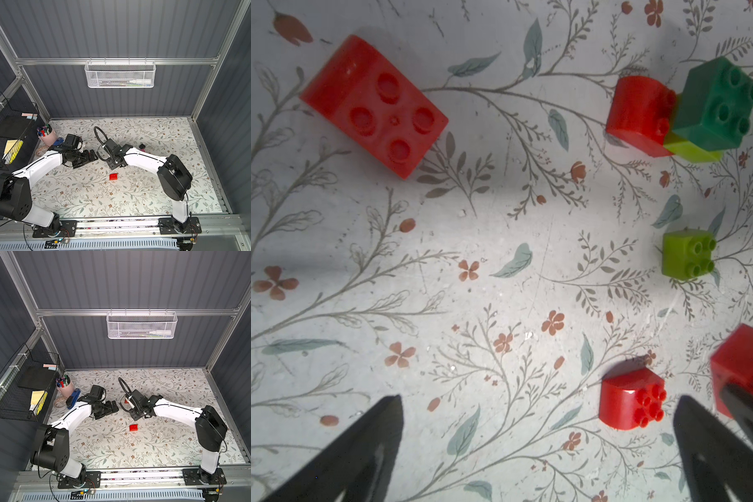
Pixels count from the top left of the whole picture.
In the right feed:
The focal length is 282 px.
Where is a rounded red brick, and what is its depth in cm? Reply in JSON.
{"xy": [632, 400], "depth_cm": 21.0}
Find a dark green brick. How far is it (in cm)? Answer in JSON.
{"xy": [716, 104], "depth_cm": 13.8}
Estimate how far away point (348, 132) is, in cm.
10.9
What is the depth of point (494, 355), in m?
0.174
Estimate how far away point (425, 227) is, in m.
0.144
